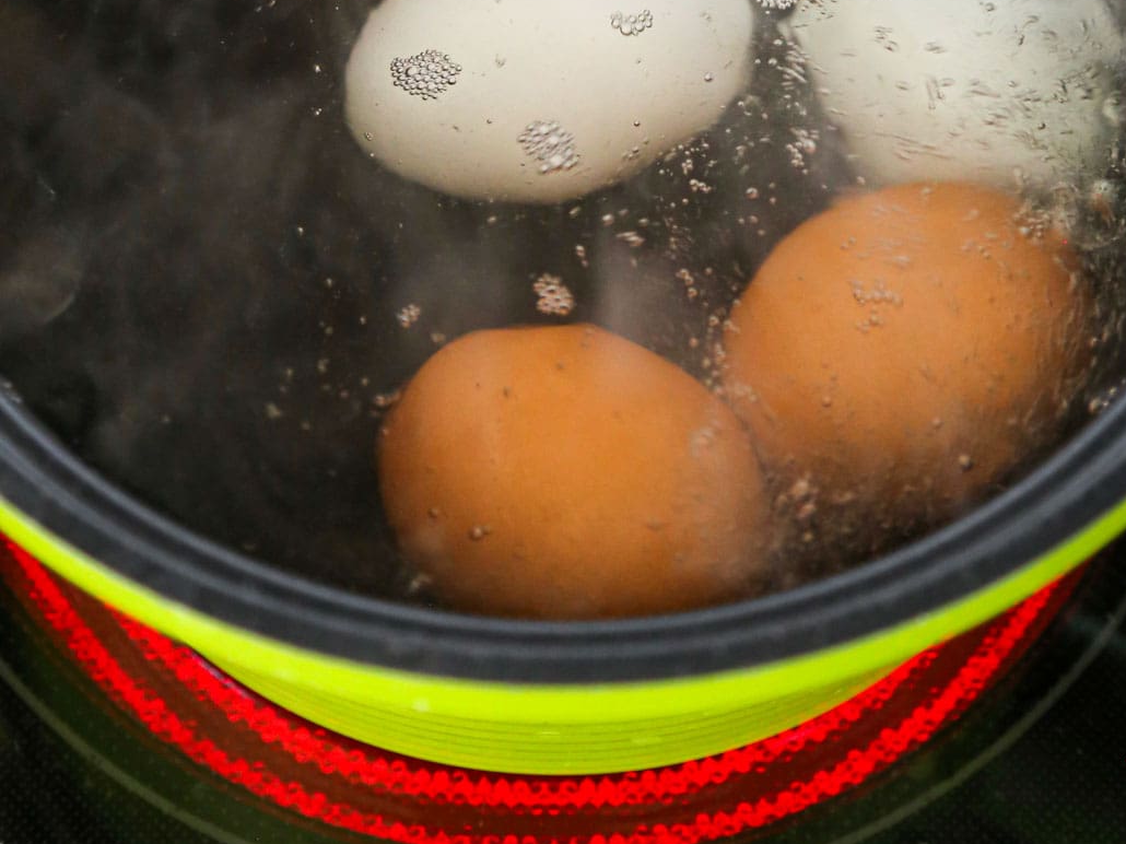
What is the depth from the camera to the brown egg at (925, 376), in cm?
42.7
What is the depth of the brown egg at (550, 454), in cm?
41.5
